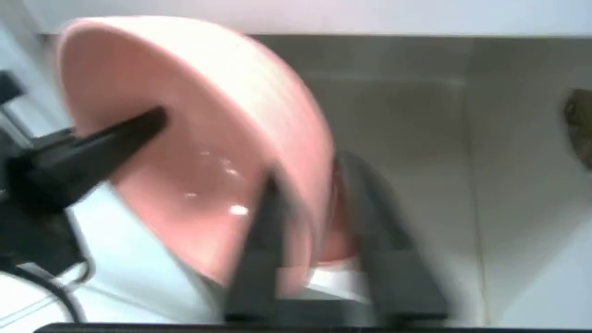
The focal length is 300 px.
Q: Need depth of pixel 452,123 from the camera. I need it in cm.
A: 59.7 cm.
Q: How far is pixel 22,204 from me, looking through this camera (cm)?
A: 15.2 cm.
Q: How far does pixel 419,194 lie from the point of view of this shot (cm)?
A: 47.1 cm.
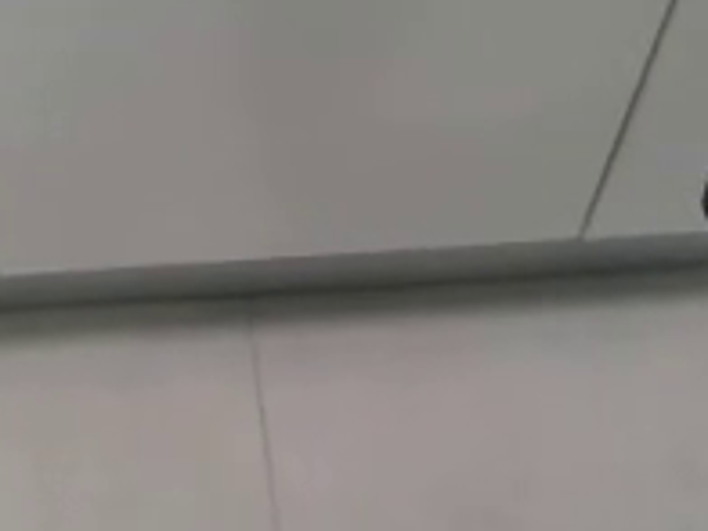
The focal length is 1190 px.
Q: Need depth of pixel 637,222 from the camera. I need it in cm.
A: 84.0 cm.
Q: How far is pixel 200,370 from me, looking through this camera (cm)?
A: 85.0 cm.
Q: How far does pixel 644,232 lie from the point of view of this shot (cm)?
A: 85.4 cm.
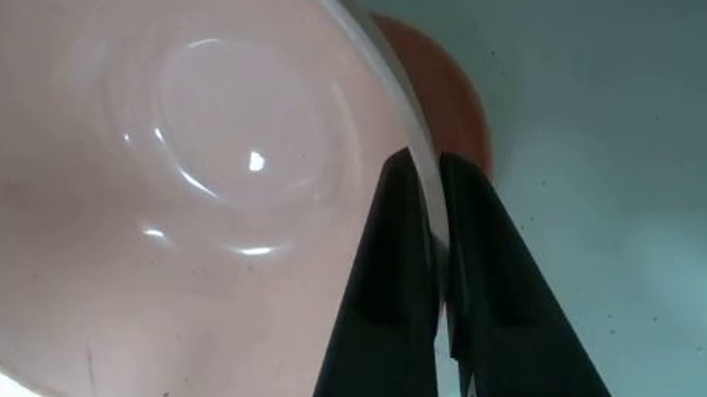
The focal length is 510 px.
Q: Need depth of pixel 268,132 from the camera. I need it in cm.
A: 15.4 cm.
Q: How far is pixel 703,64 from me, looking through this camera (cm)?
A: 21.2 cm.
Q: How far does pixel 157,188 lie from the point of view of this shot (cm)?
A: 17.2 cm.
